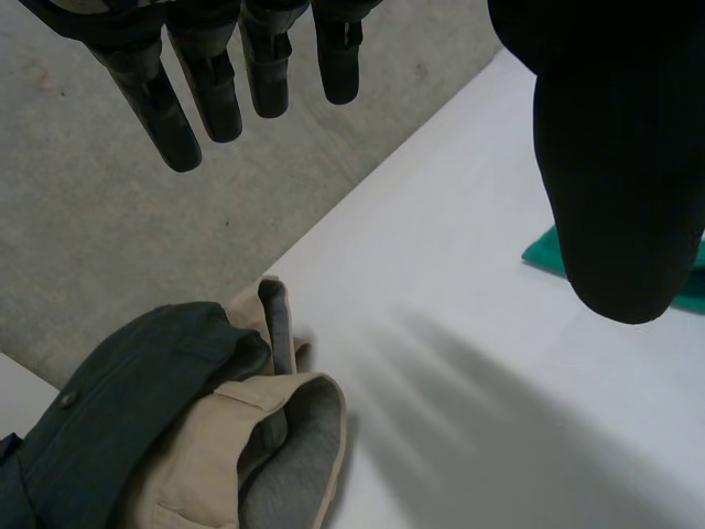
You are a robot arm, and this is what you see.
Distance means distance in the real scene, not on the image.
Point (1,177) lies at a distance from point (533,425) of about 703 millimeters.
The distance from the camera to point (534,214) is 336 millimeters.
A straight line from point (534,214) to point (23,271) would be 673 millimeters long.
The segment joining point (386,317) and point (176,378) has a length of 168 millimeters.
